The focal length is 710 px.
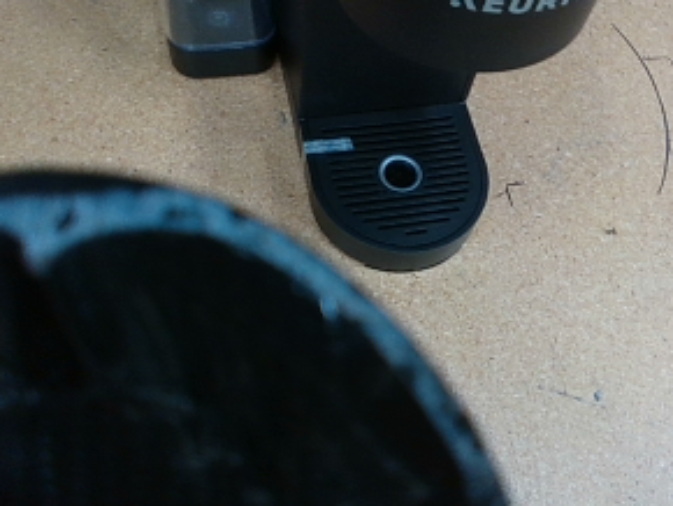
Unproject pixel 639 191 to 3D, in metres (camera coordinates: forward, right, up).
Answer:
(0.512, 0.219, 0.044)

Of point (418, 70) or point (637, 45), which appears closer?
point (418, 70)

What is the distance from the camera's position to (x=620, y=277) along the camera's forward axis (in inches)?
18.89

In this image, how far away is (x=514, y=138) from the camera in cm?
52.4

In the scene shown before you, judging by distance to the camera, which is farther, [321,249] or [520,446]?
[321,249]

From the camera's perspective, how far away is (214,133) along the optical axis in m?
0.504

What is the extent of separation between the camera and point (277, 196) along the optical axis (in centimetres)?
48.5

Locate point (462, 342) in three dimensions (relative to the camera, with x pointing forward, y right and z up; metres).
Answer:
(0.450, 0.080, -0.057)

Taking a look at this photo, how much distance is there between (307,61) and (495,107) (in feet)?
0.575

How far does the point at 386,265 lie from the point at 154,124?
193mm

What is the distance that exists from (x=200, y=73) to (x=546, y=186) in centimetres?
26.2

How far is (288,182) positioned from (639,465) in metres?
0.284

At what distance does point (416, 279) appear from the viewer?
0.466 metres

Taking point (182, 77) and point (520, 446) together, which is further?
point (182, 77)

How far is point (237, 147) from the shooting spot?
0.500 metres

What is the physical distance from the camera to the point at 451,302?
46.1 cm

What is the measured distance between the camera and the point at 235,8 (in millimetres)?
480

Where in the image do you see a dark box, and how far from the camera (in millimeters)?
(216, 19), 485 millimeters
